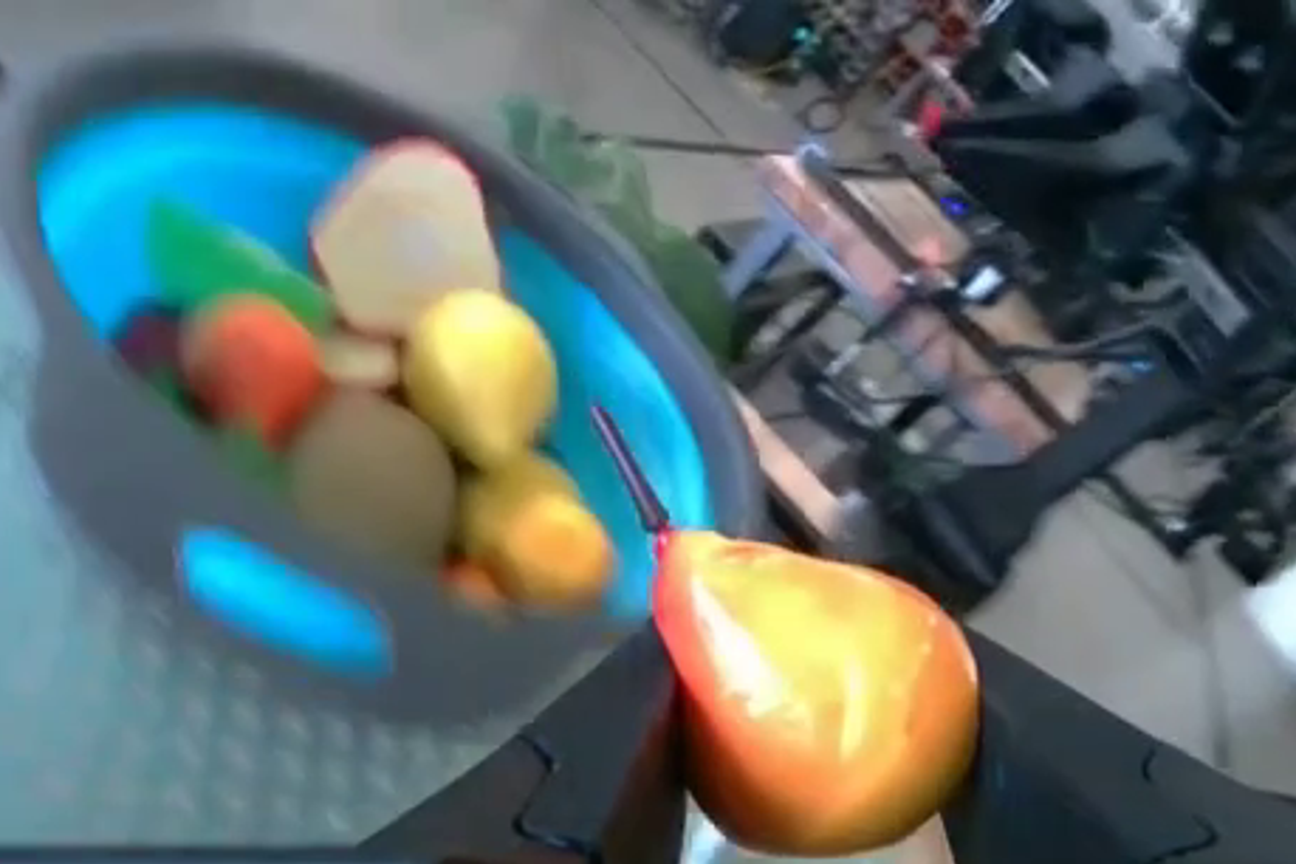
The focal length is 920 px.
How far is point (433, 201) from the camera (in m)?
0.276
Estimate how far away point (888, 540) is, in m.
0.735
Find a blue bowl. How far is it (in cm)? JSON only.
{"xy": [227, 131], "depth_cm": 24.0}
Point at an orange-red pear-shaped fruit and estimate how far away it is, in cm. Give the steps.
Location: (817, 653)
Edge pixels: (786, 854), (831, 561)
Span in pixels = √((831 − 786)² + (854 − 561)²) = 296 px
Real span ≈ 2.7 cm
Depth = focal length × real span ÷ span in pixels = 920 × 2.7 ÷ 296 = 8.4 cm
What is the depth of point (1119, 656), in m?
3.581
